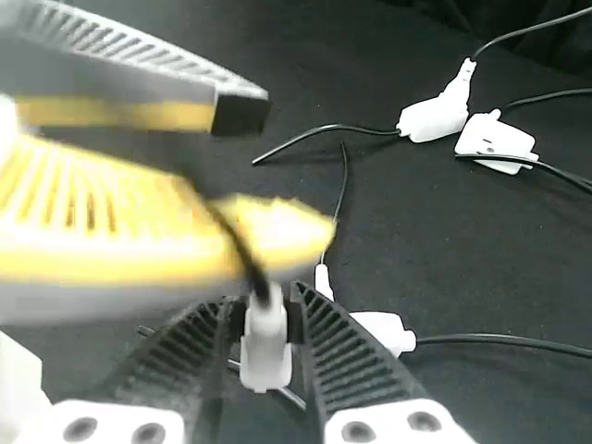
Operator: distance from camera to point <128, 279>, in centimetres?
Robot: I'd estimate 6.9 cm.
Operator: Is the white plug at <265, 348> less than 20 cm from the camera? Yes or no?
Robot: yes
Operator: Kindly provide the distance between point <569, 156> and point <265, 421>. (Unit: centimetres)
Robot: My estimate is 30.1 cm.
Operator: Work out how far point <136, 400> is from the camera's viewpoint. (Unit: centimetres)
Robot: I'd say 7.9 cm.
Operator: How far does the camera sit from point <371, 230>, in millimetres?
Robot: Around 288 mm.
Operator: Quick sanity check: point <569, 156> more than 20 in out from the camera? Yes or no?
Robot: no
